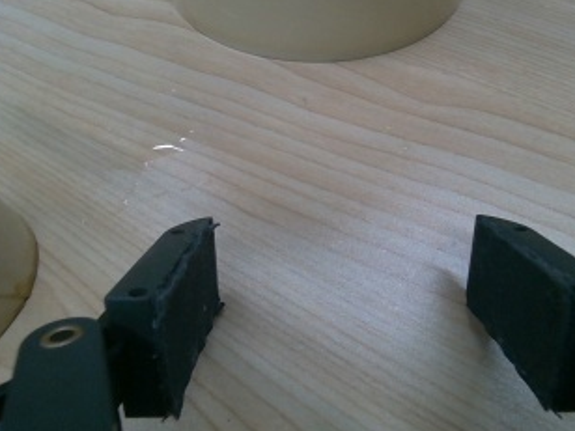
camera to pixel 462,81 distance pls 5.7 in
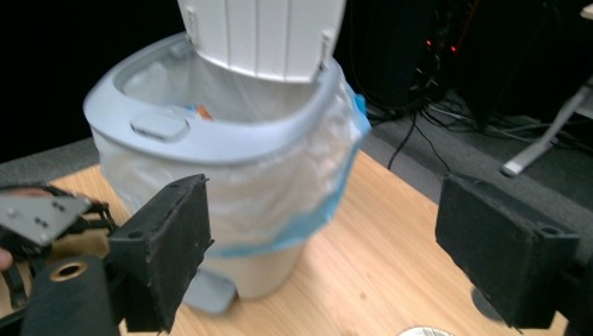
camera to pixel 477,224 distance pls 2.9 in
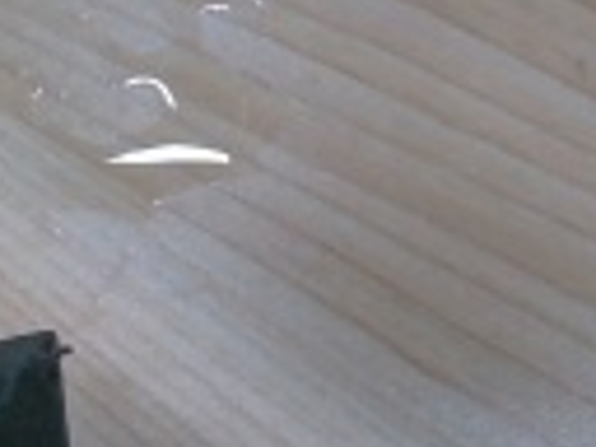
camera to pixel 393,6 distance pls 5.5 in
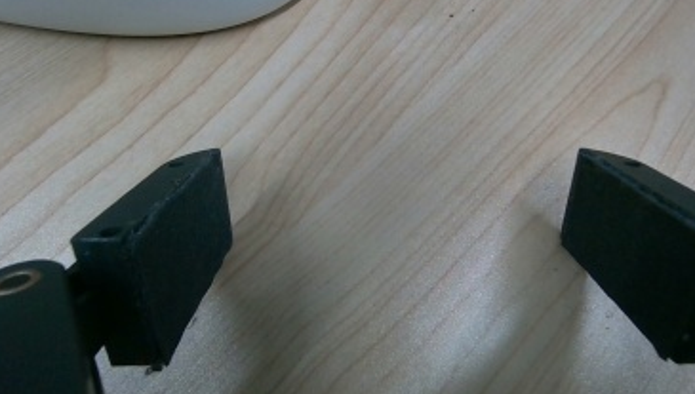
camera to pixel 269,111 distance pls 4.6 in
